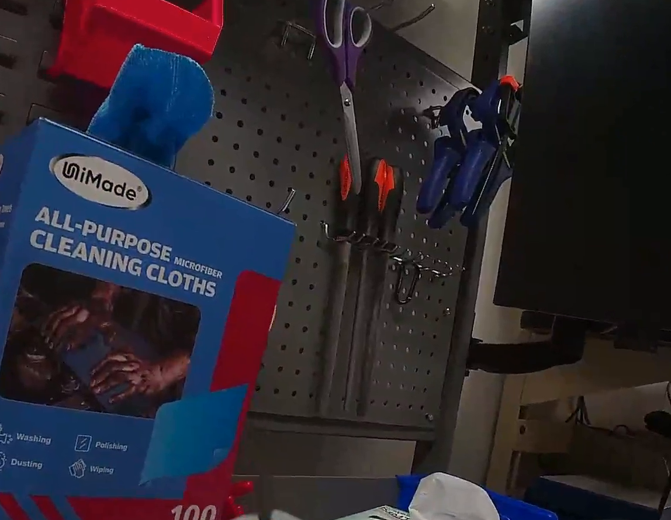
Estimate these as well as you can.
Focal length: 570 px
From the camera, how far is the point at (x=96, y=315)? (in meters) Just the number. 0.302
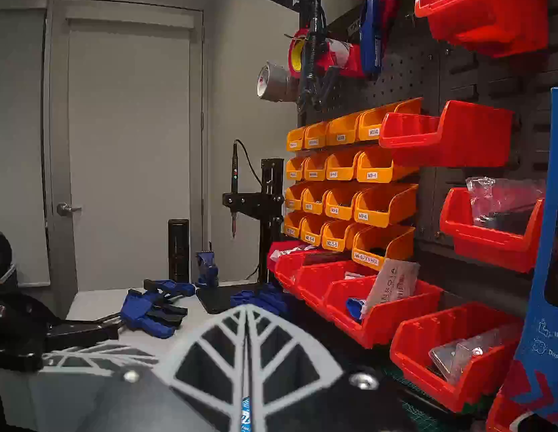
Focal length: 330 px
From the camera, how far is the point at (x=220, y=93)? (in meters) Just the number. 2.095
